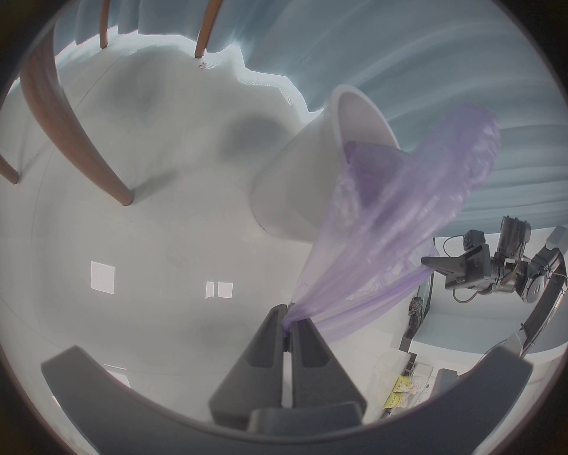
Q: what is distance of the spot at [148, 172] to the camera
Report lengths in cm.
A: 20.1
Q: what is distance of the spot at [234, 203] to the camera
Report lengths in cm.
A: 29.5
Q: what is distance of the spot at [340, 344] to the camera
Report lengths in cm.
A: 45.8
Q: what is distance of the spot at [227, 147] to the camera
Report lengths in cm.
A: 29.4
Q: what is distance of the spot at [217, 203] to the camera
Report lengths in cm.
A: 27.6
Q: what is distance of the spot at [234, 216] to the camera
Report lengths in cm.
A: 29.2
